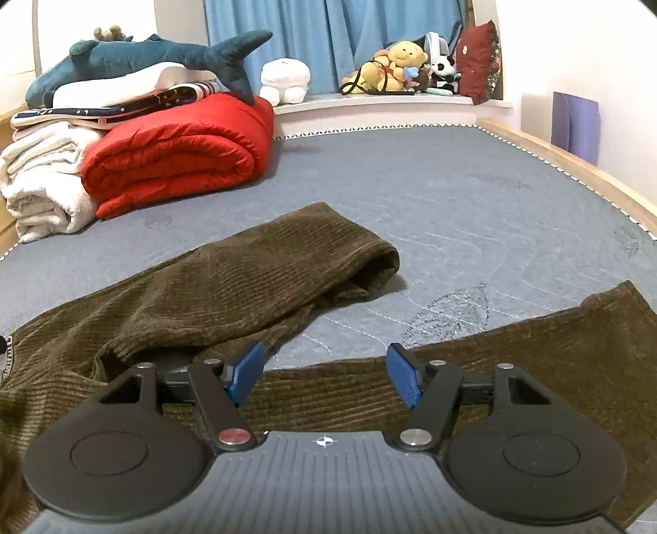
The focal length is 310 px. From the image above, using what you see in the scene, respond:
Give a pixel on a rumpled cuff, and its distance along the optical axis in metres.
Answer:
(369, 255), 0.316 metres

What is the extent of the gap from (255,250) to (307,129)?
3.013 feet

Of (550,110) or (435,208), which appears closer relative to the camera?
(435,208)

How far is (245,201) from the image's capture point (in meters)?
0.647

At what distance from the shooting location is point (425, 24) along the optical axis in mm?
1291

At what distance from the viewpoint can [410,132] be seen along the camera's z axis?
1029 millimetres

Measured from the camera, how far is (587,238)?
363mm

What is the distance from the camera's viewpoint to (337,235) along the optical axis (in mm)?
374

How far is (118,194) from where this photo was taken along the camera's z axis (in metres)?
0.728

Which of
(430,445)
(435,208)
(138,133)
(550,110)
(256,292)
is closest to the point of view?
(430,445)

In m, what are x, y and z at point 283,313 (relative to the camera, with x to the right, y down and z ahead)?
(-0.044, 0.038, 0.307)

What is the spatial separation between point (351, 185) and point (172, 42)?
77.6 cm

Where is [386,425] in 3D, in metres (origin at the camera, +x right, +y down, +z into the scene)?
(0.044, 0.109, 0.201)

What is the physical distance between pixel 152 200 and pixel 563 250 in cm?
94.3

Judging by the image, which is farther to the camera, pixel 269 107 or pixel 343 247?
pixel 269 107

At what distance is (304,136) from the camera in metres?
1.140

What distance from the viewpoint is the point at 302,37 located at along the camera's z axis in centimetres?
136.1

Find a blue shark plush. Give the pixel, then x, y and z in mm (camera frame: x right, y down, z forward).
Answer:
(156, 54), at (-531, -694, 658)

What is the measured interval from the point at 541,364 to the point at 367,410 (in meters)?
0.161

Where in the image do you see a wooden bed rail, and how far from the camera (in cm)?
(575, 168), 55.0 cm
